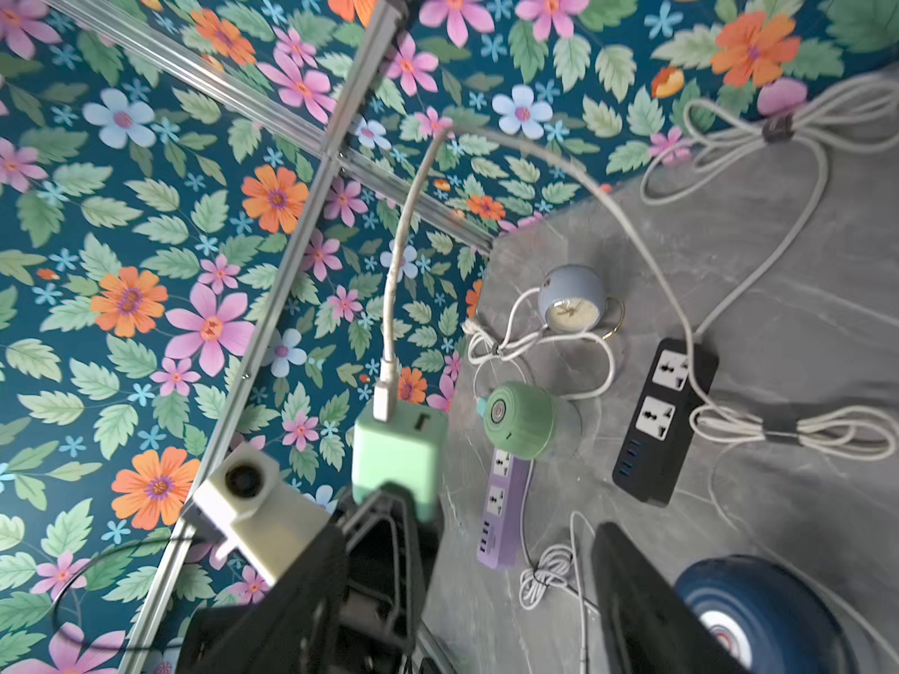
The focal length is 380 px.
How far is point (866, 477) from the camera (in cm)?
27.2
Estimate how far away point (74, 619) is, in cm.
56.8
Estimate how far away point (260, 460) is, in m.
0.226
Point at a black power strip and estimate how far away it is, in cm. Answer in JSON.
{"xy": [665, 420], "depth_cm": 37.8}
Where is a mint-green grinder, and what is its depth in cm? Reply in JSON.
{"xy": [520, 420], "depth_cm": 44.2}
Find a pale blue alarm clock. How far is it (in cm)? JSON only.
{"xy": [573, 297], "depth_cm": 46.8}
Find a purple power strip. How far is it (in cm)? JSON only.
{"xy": [502, 508], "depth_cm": 53.0}
